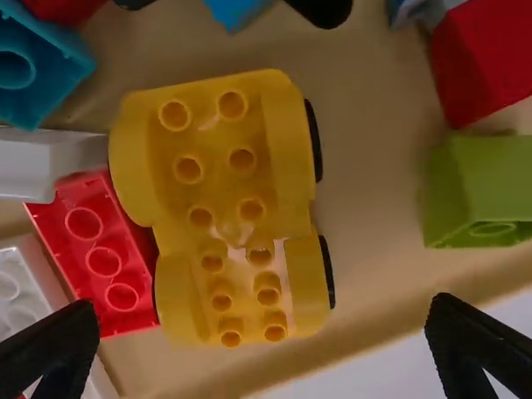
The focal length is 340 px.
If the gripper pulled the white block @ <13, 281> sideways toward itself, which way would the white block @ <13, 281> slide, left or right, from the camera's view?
right

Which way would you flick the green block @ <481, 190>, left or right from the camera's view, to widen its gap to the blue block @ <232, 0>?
right

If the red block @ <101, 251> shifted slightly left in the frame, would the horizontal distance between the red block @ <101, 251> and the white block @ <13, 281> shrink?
yes

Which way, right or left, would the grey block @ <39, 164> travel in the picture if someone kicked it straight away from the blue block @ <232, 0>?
left

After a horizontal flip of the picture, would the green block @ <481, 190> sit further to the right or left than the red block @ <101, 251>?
left

